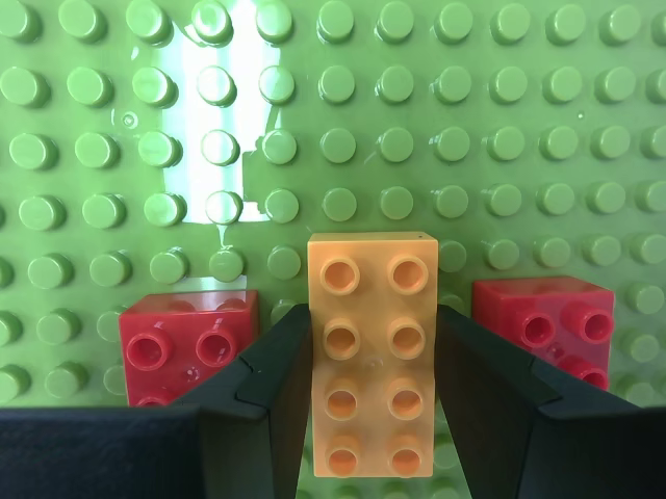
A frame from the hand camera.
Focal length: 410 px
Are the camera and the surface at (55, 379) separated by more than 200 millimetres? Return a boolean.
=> False
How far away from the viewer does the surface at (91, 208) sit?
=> About 110 millimetres
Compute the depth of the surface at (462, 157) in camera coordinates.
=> About 115 millimetres
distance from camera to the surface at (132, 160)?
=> About 111 millimetres
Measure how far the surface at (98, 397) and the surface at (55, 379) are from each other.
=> About 13 millimetres
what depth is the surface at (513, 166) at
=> About 118 millimetres
